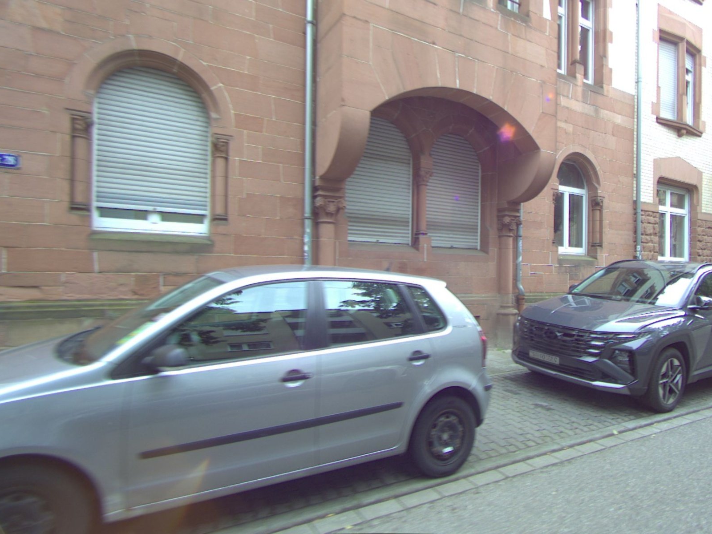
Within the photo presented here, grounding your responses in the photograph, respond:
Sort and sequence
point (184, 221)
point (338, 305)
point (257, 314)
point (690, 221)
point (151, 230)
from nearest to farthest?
point (257, 314), point (338, 305), point (151, 230), point (184, 221), point (690, 221)

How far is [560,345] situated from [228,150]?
4.72 meters

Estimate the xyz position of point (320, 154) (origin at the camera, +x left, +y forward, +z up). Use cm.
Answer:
(48, 596, 146)

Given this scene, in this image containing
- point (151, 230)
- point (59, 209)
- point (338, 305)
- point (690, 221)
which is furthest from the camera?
point (690, 221)

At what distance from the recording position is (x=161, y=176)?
578cm

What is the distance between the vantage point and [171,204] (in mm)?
5821

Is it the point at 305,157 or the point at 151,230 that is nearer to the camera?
the point at 151,230

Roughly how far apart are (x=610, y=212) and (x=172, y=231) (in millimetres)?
9107

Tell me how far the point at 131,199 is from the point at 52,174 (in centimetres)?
81

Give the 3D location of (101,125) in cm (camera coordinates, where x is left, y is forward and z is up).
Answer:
(303, 546, 162)

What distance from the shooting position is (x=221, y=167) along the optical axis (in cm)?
587

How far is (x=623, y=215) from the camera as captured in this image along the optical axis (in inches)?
392

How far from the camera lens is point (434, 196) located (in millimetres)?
7766

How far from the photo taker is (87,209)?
542 cm

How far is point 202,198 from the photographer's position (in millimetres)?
5988

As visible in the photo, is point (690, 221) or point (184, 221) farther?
point (690, 221)

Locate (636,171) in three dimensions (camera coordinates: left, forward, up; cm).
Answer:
(-674, 1013, 220)

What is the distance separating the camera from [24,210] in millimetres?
4940

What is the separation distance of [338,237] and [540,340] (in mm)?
3156

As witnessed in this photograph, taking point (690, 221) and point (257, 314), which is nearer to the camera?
point (257, 314)

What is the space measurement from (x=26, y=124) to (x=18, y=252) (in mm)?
1314

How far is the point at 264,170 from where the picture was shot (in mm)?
6165

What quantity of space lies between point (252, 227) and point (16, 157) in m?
2.55
